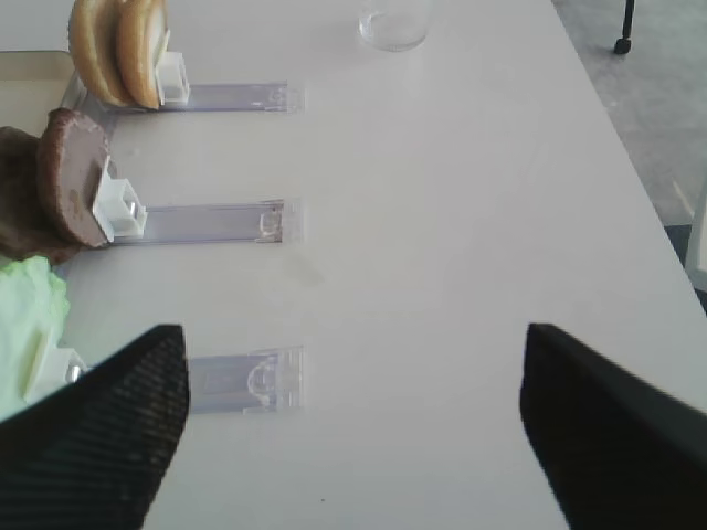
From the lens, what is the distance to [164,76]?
0.460 metres

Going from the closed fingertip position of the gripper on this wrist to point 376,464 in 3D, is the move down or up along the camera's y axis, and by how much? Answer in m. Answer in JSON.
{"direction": "down", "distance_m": 0.097}

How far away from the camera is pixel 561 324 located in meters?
0.359

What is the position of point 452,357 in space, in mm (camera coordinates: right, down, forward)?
(61, 70, 344)

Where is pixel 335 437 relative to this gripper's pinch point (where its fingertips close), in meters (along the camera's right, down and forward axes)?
(-0.012, 0.085, 0.190)

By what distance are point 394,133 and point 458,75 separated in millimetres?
106

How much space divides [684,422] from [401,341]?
10.80 inches

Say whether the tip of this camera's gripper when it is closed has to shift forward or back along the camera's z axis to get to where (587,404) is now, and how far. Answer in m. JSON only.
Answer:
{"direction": "back", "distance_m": 0.029}

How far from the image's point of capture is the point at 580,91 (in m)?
0.510

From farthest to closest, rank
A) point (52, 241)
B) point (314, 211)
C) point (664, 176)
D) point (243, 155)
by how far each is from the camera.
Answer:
point (664, 176), point (243, 155), point (314, 211), point (52, 241)

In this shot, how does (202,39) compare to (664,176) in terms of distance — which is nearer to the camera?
(202,39)

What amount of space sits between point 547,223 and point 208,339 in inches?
10.25

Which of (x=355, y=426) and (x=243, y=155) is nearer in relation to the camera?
(x=355, y=426)

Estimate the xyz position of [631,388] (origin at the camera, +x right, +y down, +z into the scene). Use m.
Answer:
(0.045, 0.023, 0.090)

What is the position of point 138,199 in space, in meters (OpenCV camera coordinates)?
(-0.168, -0.037, 0.419)

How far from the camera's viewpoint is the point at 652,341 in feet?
1.156

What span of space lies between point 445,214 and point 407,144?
0.274 feet

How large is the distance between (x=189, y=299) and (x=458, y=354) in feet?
0.601

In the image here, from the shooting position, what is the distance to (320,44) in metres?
0.550

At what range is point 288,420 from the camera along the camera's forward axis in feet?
1.046

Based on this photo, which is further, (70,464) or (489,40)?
(489,40)

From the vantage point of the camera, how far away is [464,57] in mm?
539

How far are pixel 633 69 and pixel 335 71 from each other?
66.57 inches

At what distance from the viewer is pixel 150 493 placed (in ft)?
0.343

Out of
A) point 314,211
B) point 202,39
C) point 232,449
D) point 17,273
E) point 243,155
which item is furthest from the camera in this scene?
point 202,39

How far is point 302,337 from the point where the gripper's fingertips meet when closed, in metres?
0.233

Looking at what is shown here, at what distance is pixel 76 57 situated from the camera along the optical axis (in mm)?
411
